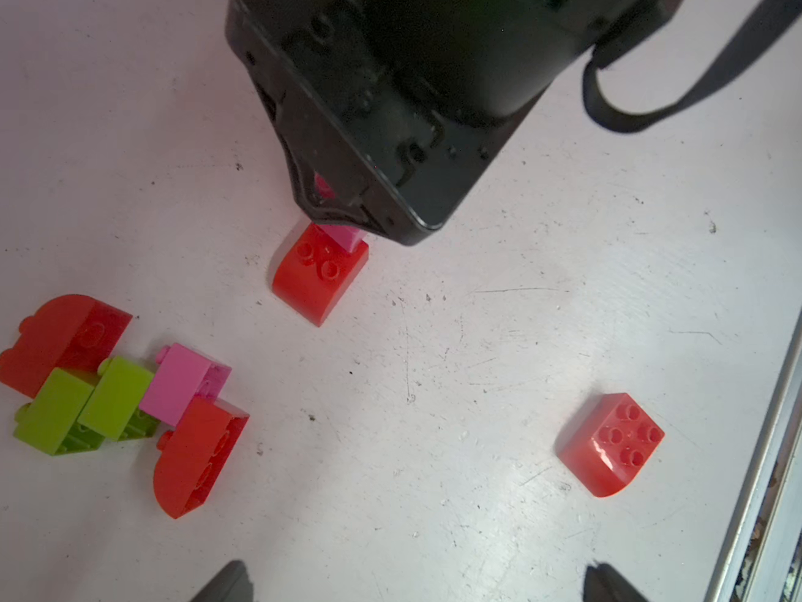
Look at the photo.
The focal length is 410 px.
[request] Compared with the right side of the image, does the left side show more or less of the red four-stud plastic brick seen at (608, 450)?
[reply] Less.
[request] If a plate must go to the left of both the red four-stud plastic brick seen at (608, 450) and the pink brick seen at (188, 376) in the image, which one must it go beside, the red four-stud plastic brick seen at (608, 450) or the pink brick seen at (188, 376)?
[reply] The pink brick.
